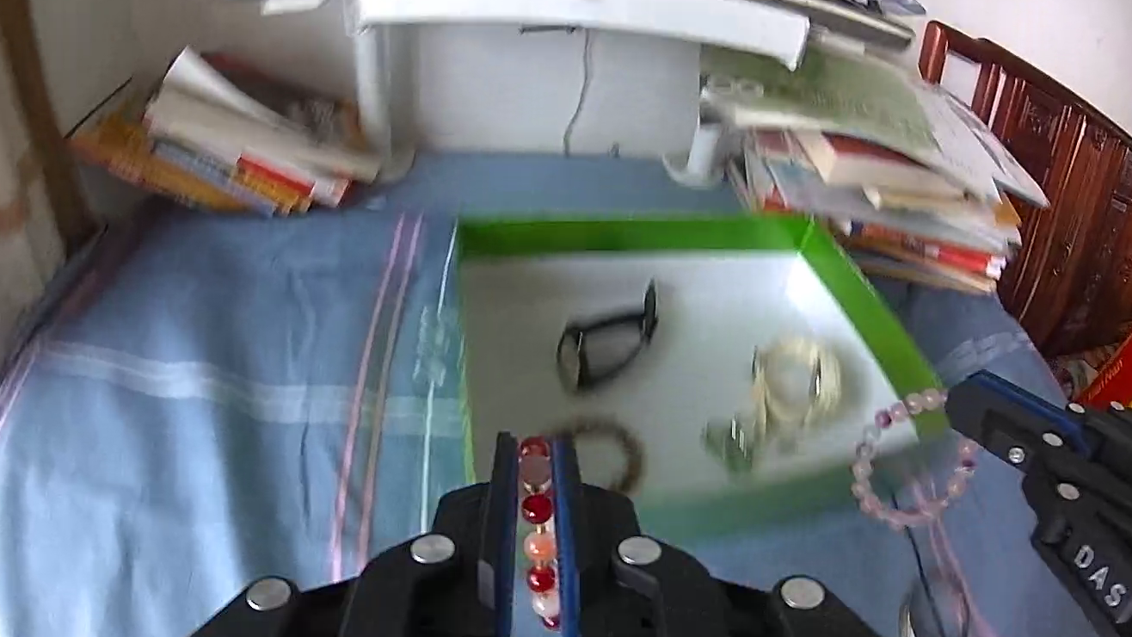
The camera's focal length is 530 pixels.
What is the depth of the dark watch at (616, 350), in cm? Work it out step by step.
Physical size: about 4.0 cm
Endpoints: (599, 315), (627, 370)
Apparent size = sqrt((627 - 599)^2 + (370 - 315)^2) = 62 px
Distance from the camera = focal length * physical size / apparent size = 530 * 4.0 / 62 = 34.2 cm
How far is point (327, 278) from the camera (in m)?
0.394
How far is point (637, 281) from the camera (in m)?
0.383
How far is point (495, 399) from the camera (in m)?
0.317
